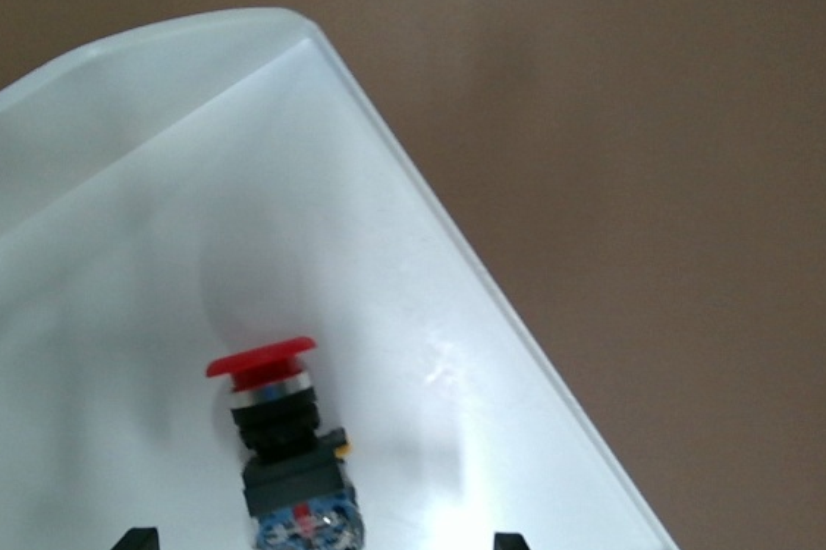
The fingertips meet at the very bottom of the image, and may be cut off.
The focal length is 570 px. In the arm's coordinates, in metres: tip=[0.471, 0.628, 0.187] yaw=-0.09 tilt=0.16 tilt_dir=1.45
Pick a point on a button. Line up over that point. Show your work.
Button: at (286, 455)
Where the gripper would land: (337, 512)
Offset right in the image: about -0.018 m
Offset up in the image: about 0.020 m
Image right, in the arm's axes = (cos(yaw), sin(yaw)) = (cos(-0.09), sin(-0.09)) = (0.996, -0.090)
Image up, in the arm's axes = (-sin(yaw), cos(yaw)) = (0.090, 0.996)
Move = offset right * image right + offset up * image up = -0.018 * (0.996, -0.090) + 0.020 * (0.090, 0.996) = (-0.016, 0.022) m
New position = tip + move = (0.471, 0.628) + (-0.016, 0.022) = (0.455, 0.650) m
Distance to move = sqrt((-0.016)^2 + 0.022^2) = 0.027 m
Lined up already (within 0.02 m)? 0.027 >= 0.02, so no
